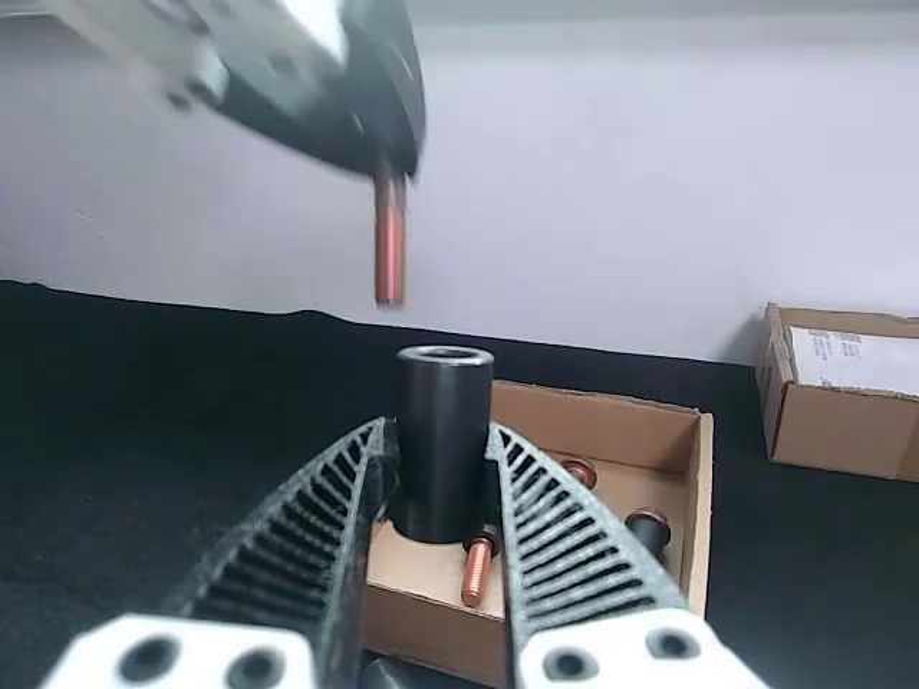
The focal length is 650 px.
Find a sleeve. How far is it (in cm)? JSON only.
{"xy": [444, 429], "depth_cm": 12.1}
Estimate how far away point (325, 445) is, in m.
0.383
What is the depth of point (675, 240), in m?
0.430
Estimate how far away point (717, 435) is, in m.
0.380
